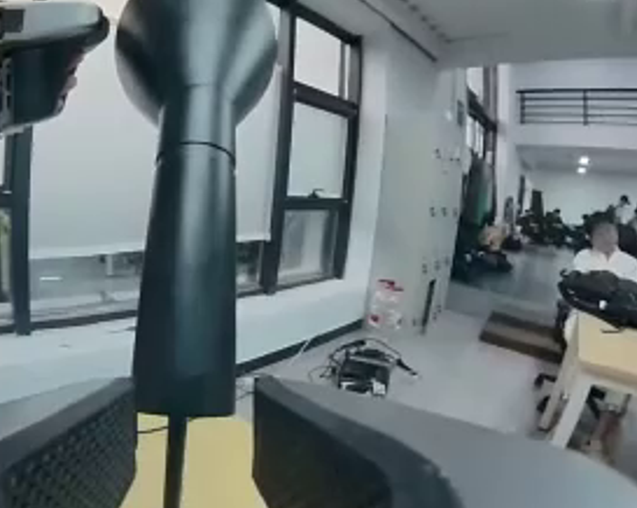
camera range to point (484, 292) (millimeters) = 3972
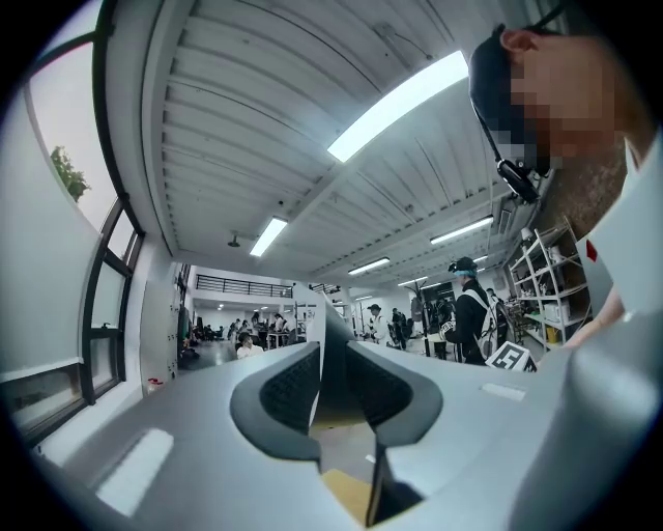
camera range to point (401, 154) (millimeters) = 1517
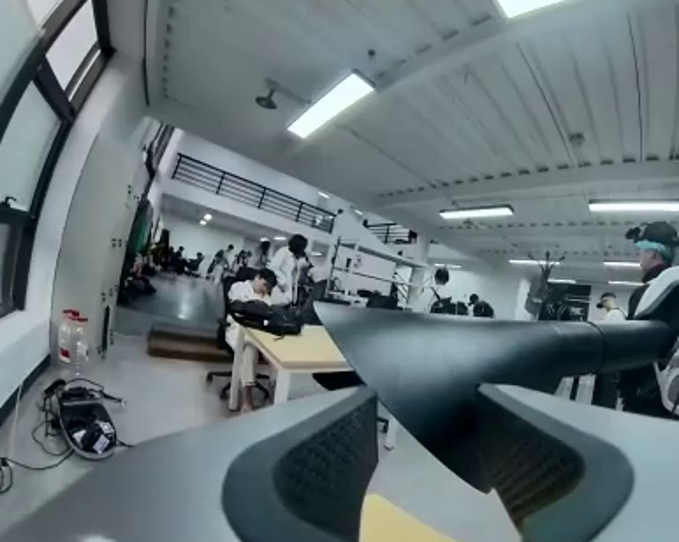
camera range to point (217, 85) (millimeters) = 2631
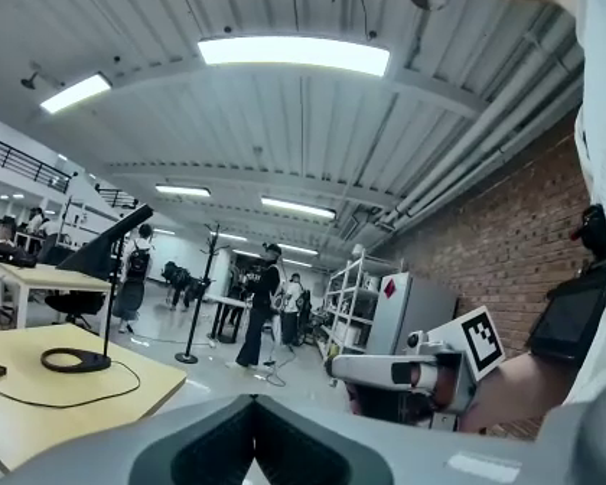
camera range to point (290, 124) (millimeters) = 2453
